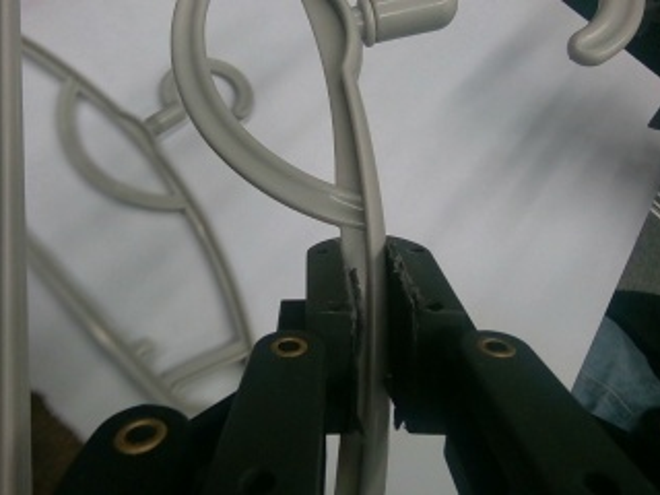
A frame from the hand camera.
<question>is the spot at (135,54) nearer to camera compared to the spot at (623,221)</question>
<answer>Yes.</answer>
<question>What depth would a depth sensor at the camera report for the spot at (599,392) (cm)?</question>
<answer>43.3 centimeters.</answer>
<question>Distance of the spot at (87,73) from the lens (cm)?</question>
<answer>31.1 centimeters.</answer>
<question>Distance, the spot at (135,54) to the spot at (623,221) (cm)?</question>
<answer>43.2 centimeters.</answer>
<question>How far does the spot at (442,460) lie from the point of view of this shot (cm)?</question>
<answer>29.0 centimeters.</answer>
<question>Which is the far one, the spot at (456,87) or the spot at (54,34)?</question>
<answer>The spot at (456,87).</answer>
<question>how far is the spot at (456,87) from the spot at (599,392) in real life
I need it in cm.</question>
<answer>32.2 centimeters.</answer>
